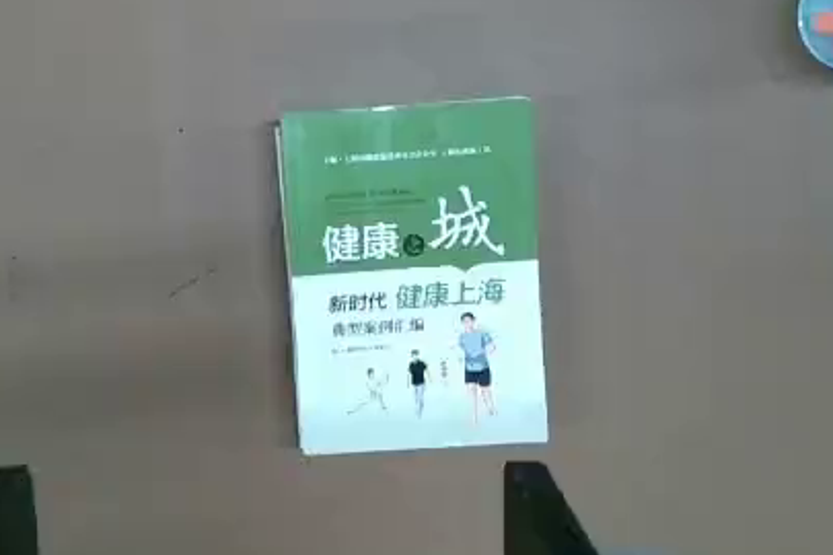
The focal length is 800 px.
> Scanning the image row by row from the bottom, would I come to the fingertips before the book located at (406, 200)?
Yes.
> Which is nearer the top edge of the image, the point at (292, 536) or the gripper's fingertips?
The gripper's fingertips are nearer the top of the image than the point at (292, 536).
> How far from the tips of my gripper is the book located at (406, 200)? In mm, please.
I estimate 404 millimetres.
